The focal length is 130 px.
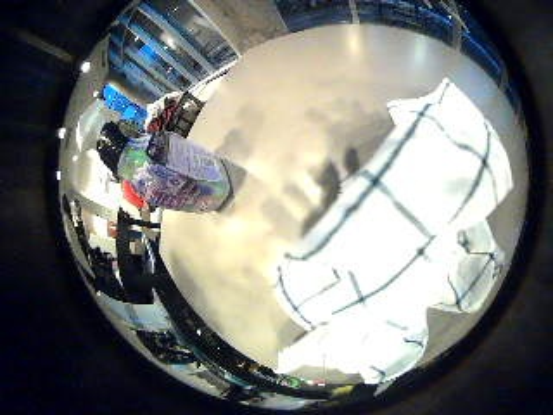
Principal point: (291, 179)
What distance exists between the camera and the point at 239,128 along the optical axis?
24.4 centimetres

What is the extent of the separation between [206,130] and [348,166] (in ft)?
1.18

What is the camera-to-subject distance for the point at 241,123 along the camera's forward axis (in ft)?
0.81

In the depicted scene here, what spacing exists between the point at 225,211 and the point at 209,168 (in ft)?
0.24

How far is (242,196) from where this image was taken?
0.18 metres

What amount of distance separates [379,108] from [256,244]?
250 millimetres

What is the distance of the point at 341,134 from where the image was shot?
16.0 cm

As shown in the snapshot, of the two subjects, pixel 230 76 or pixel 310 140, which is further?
pixel 230 76

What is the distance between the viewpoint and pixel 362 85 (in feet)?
0.56

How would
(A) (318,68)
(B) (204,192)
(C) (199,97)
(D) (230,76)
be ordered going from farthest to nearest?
(C) (199,97) → (D) (230,76) → (A) (318,68) → (B) (204,192)

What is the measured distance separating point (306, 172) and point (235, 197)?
0.383 ft

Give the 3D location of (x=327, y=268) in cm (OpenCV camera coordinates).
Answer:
(2.5, 7.2, 8.2)

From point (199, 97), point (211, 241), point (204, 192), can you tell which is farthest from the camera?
point (199, 97)

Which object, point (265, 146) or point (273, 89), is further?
point (273, 89)

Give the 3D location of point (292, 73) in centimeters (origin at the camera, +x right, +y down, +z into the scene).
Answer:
(-0.3, -21.9, 24.2)

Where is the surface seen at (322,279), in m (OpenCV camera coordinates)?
(0.022, 0.082, 0.082)

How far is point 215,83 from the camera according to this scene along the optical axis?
1.39 m

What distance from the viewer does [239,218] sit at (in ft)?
0.57

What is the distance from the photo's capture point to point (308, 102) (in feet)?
0.65

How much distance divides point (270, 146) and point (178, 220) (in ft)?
0.97

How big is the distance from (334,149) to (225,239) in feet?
0.67

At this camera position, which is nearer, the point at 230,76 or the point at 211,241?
the point at 211,241

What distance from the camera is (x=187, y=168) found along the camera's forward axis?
137mm
